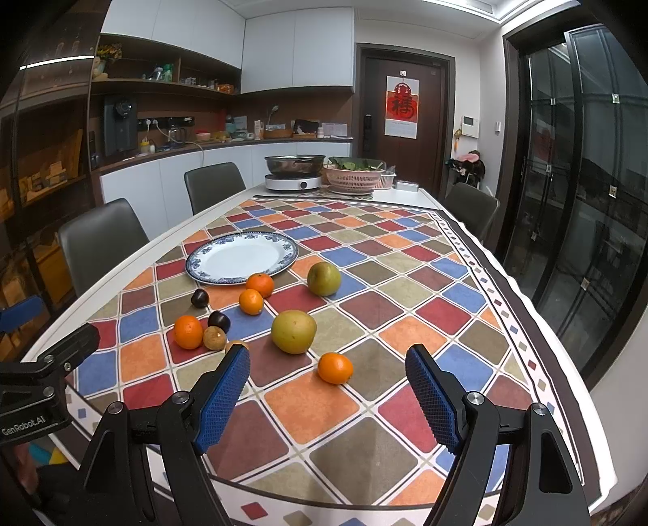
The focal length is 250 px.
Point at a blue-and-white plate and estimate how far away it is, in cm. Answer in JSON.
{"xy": [226, 260], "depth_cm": 44.7}
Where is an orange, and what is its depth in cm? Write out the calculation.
Position in the image: (334, 367)
Edge pixels: (318, 363), (352, 374)
Apparent size = √((352 - 318)² + (374 - 363)²) = 36 px
Actual size ≈ 3.4 cm
Distance from the camera = focal length · actual size / apparent size = 250 · 3.4 / 36 = 23.6 cm
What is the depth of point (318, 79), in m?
1.572
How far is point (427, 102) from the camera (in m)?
1.892
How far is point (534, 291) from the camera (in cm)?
125.0
